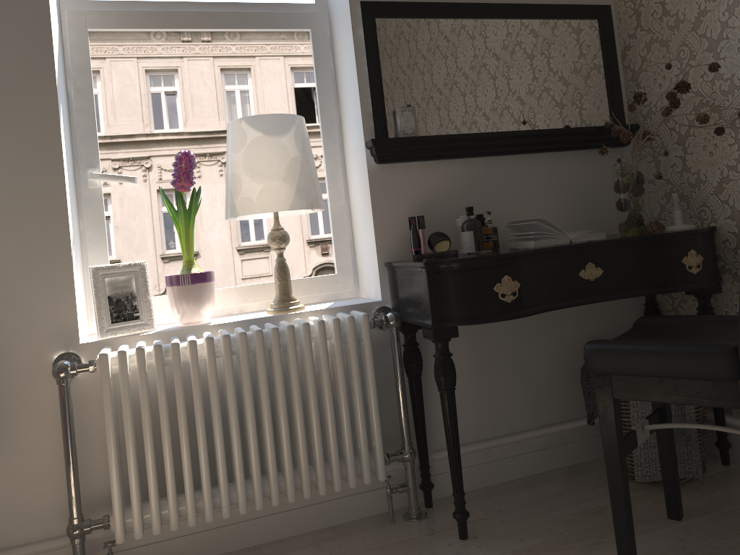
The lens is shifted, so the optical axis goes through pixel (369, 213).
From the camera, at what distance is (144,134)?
222cm

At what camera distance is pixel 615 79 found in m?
2.54

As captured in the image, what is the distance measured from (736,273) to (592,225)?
20.2 inches

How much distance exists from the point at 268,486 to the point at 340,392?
0.34 meters

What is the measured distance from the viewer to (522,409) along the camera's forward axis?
2316mm

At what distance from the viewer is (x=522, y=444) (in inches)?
90.4

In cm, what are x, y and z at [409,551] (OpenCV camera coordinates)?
(11, 97, 184)

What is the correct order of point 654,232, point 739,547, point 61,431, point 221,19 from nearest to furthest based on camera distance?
point 739,547, point 61,431, point 654,232, point 221,19

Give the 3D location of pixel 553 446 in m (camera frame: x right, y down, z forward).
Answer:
(0.67, 0.85, 2.34)

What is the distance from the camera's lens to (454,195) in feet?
7.54

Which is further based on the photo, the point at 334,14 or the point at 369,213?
the point at 334,14

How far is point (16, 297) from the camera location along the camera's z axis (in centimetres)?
184

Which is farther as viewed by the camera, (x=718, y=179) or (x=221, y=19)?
(x=221, y=19)

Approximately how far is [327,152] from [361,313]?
2.29 ft

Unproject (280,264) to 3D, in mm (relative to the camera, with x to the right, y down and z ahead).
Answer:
(-301, 174, 2152)

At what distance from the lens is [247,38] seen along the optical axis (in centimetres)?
236

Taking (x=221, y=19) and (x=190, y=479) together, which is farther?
(x=221, y=19)

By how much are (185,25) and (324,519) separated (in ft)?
5.75

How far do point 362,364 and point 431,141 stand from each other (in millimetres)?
792

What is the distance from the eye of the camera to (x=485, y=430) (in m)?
2.27

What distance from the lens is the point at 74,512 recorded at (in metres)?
1.75

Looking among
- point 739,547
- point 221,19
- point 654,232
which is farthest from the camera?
point 221,19

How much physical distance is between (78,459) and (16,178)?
0.84 meters
